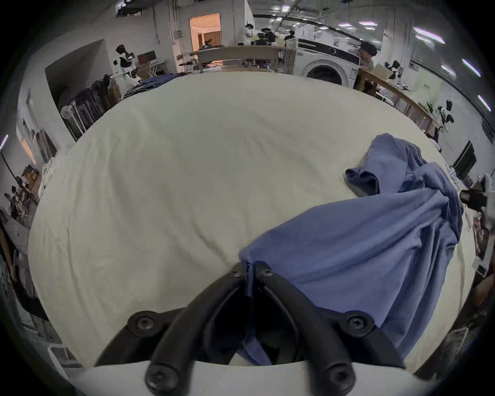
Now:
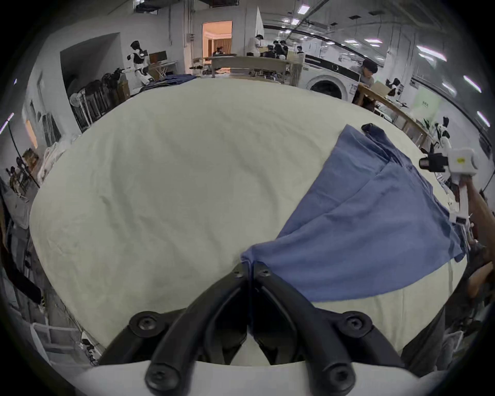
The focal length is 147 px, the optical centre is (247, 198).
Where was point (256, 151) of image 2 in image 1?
[215, 197]
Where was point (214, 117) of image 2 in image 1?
[174, 135]
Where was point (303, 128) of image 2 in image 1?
[294, 136]
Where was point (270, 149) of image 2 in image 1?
[237, 190]
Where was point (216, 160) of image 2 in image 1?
[160, 220]
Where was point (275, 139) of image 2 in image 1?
[249, 165]
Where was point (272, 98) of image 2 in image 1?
[258, 92]
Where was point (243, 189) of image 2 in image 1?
[189, 275]
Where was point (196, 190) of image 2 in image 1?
[137, 273]
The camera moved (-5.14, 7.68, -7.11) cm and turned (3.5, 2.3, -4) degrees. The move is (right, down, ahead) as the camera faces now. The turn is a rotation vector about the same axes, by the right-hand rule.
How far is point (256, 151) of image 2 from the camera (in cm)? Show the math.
Match in image 1: (215, 197)
Lens distortion: small
Corrected for the turn = (215, 197) rotated by (-3.5, -2.3, 4) degrees = (209, 204)
Disparity in y = 204 - 151 = 53 px
Pixels from centre = 204 - 198 = 6 px
Depth = (focal length × move down - pixels from centre × move ahead) / disparity = (147 × 7.68 - 6 × (-7.11)) / 53 = (1128.96 - (-42.66)) / 53 = 1171.62 / 53 = 22.1 cm
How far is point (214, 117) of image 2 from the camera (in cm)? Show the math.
Match in image 1: (174, 135)
Lens distortion: too large to triangulate
Depth by eye ≈ 28.4 cm
